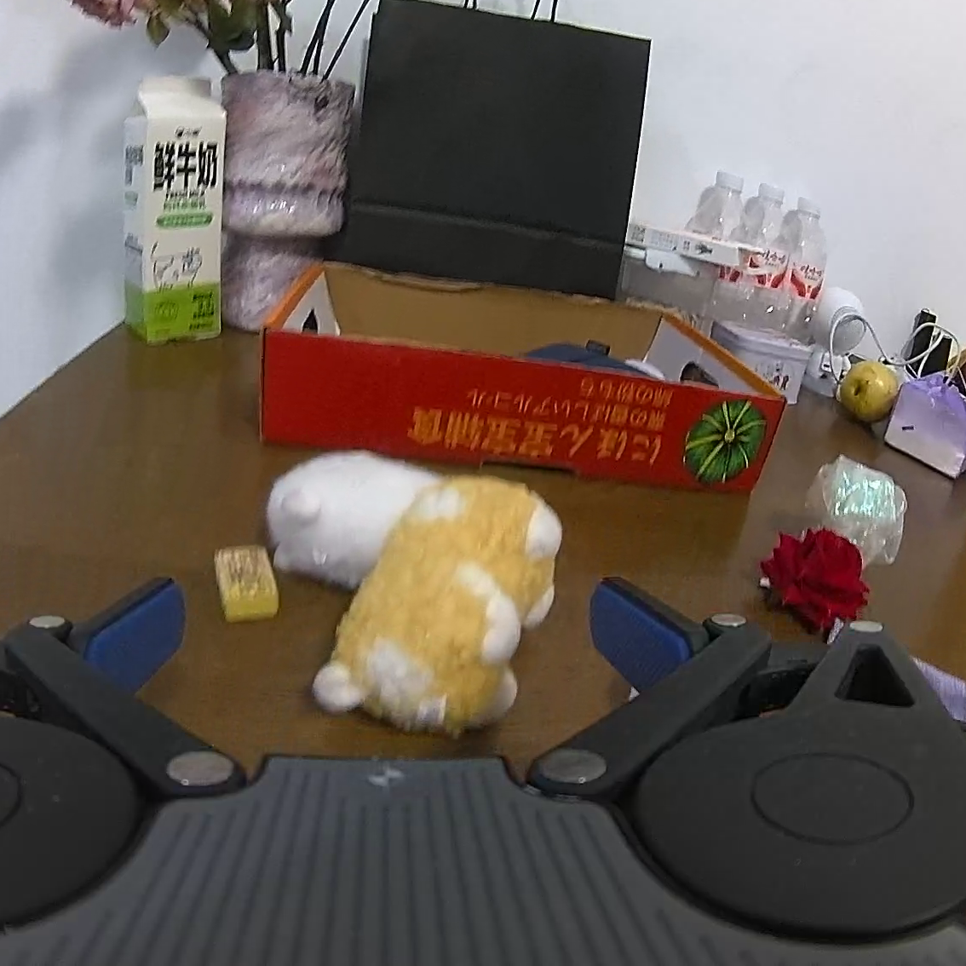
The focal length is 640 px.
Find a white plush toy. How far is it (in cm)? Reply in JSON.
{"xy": [336, 506], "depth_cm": 23.9}
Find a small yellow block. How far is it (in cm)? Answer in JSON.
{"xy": [246, 579], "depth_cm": 23.9}
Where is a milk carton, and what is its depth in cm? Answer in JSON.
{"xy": [175, 125], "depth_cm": 45.8}
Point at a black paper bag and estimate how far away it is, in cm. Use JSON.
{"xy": [492, 163], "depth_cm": 52.4}
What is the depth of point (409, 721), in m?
0.176
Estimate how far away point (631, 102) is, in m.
0.485
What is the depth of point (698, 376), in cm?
46.9
